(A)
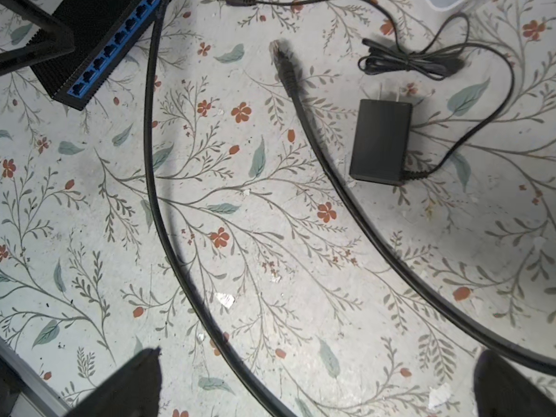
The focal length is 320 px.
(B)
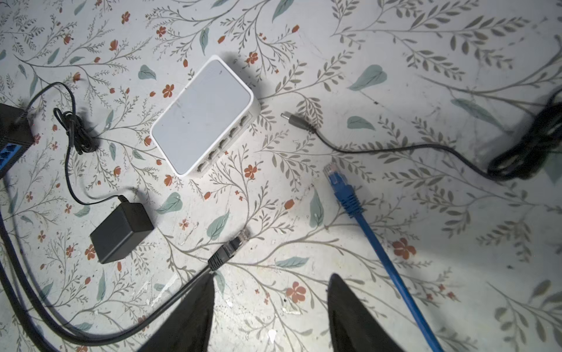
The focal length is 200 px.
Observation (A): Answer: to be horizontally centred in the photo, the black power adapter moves left.
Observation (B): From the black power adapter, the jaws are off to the right as seen in the photo.
